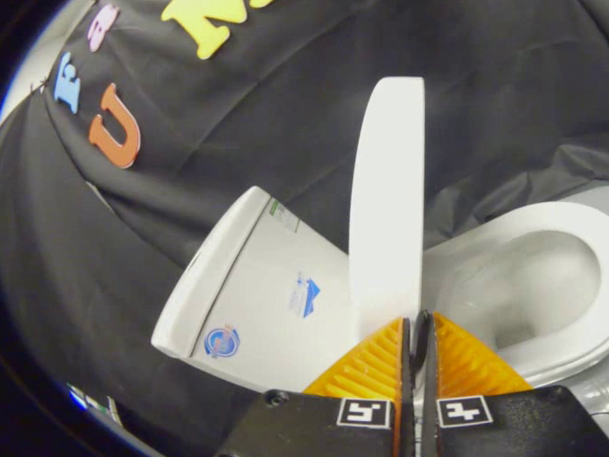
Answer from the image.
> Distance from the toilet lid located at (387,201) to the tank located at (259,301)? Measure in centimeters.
32.8 cm
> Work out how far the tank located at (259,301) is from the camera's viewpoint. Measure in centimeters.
41.2 cm
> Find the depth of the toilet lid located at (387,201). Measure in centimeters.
13.5 cm
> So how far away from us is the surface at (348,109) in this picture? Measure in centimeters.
82.0 cm
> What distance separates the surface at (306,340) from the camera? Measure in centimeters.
42.2 cm
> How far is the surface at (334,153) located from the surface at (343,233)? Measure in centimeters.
40.4 cm
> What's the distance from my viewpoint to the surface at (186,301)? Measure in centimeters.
33.0 cm
